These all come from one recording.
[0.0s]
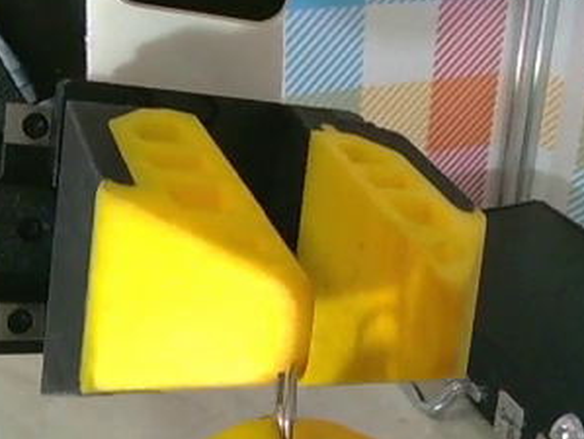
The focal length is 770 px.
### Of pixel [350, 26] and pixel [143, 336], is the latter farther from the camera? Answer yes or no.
no

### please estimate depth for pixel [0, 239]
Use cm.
I'd say 16.3 cm.

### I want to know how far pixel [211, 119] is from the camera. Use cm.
It's 17.3 cm away.

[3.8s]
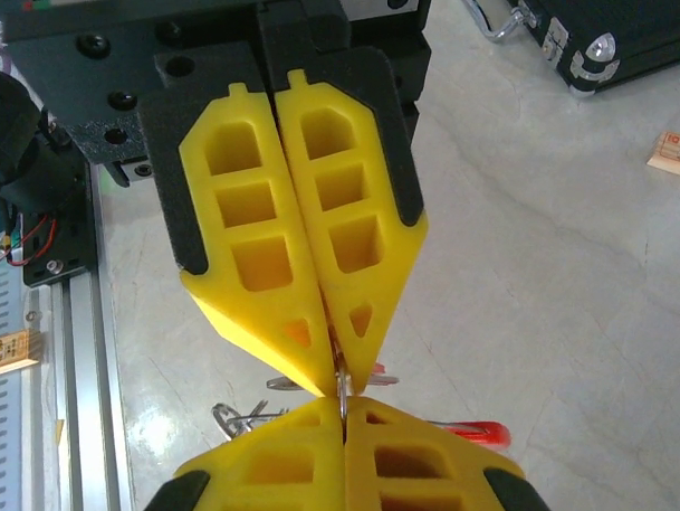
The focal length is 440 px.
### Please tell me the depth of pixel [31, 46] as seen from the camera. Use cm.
Roughly 8.8 cm.

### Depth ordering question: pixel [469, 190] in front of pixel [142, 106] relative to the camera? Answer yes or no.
no

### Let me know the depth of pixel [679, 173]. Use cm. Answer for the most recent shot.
Roughly 37.0 cm.

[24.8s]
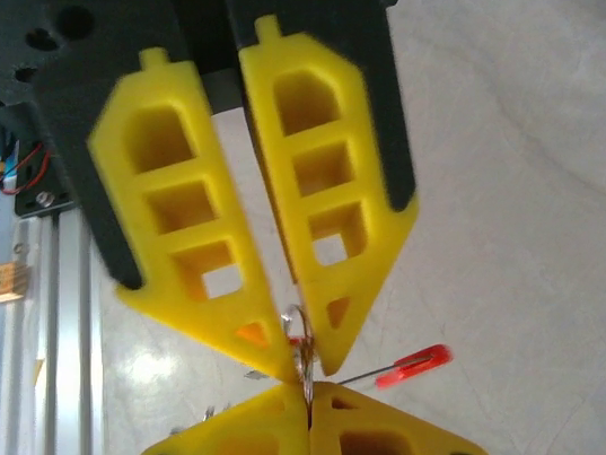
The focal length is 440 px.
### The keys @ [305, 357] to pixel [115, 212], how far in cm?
About 4.2 cm, straight-line.

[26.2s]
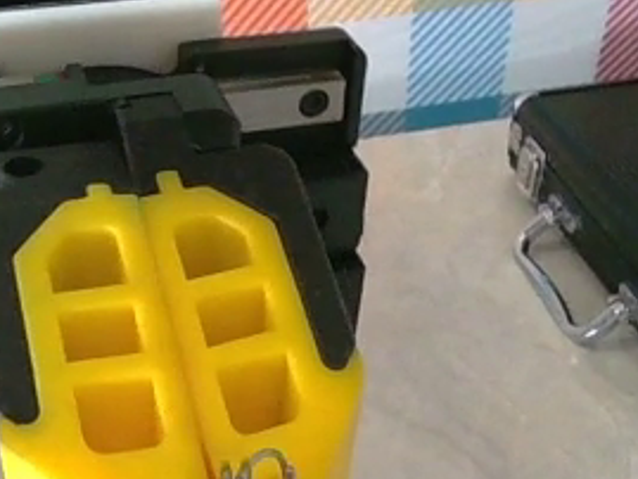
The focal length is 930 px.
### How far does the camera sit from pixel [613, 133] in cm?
Close to 63.5 cm.

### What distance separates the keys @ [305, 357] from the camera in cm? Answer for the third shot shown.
I'd say 8.2 cm.

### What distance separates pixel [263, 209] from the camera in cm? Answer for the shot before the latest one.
I'd say 36.0 cm.

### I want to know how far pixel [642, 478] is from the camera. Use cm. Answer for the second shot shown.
Depth: 29.2 cm.

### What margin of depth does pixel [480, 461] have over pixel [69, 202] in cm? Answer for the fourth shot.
Depth difference is 36.6 cm.

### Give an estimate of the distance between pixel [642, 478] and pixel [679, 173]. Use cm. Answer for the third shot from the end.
I'd say 24.6 cm.

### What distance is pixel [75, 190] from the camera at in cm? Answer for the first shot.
It's roughly 13.2 cm from the lens.

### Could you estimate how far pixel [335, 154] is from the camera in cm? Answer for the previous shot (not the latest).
Looks like 7.7 cm.

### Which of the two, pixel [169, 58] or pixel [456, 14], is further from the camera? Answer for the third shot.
Pixel [456, 14] is deeper.

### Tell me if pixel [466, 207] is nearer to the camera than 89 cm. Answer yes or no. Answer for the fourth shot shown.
yes

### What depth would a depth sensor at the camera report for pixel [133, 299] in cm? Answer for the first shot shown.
It's roughly 11.4 cm from the lens.

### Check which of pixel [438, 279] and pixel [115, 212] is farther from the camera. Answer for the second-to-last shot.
pixel [438, 279]

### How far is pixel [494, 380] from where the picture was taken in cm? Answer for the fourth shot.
Close to 54.8 cm.

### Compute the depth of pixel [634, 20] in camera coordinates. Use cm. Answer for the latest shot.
The depth is 84.0 cm.

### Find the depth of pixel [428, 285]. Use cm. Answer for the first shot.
It's 12.4 cm away.

